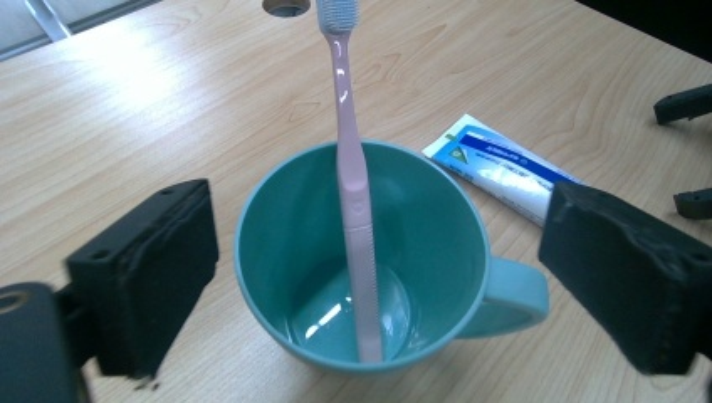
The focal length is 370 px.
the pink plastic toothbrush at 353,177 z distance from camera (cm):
14.4
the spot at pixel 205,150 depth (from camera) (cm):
26.8
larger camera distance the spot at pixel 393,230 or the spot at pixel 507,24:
spot at pixel 507,24
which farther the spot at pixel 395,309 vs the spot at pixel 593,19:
spot at pixel 593,19
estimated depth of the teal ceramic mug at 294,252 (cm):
18.6
